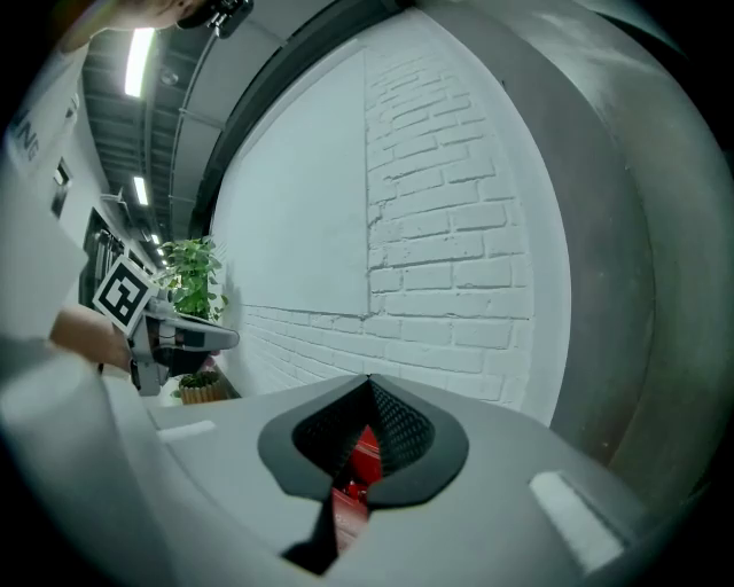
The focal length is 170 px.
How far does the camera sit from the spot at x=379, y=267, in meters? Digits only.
0.450
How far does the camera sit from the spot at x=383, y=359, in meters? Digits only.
0.441
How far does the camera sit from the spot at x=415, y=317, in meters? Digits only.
0.393
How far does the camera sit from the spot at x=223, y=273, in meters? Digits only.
1.450
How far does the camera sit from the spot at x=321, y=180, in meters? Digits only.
0.583
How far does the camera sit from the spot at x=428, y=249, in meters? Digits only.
0.374
